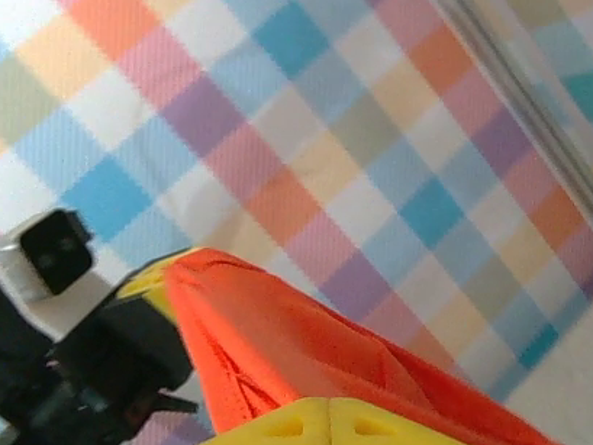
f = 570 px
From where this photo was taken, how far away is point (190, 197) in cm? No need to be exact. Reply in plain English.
82 cm from the camera.

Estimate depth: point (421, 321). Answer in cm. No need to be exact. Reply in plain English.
Roughly 92 cm from the viewpoint.

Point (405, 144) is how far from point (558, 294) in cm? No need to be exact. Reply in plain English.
My estimate is 40 cm.

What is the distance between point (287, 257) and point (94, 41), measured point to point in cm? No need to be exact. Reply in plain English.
It's about 40 cm.

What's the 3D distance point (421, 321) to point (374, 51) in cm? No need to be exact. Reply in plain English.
Looks like 43 cm.

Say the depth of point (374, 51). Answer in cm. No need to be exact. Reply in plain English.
Point (374, 51) sits about 87 cm away.

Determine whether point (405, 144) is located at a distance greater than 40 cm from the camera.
yep

